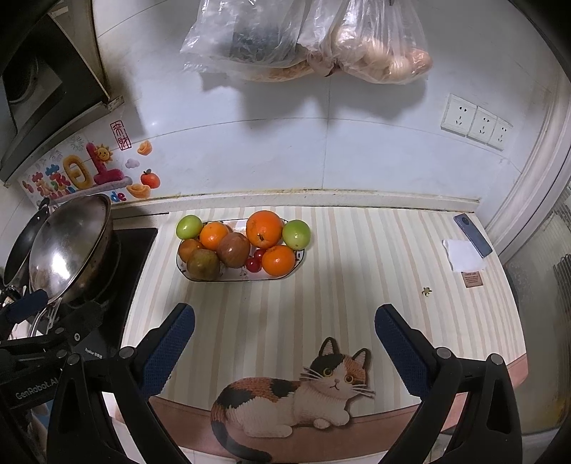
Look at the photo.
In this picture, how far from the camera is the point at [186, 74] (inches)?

11.4 in

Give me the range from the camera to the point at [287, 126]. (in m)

0.399 m

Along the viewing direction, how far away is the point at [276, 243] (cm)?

43.9 cm

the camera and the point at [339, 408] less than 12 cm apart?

no

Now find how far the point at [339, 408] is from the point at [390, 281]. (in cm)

27.3 cm

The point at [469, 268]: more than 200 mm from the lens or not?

yes

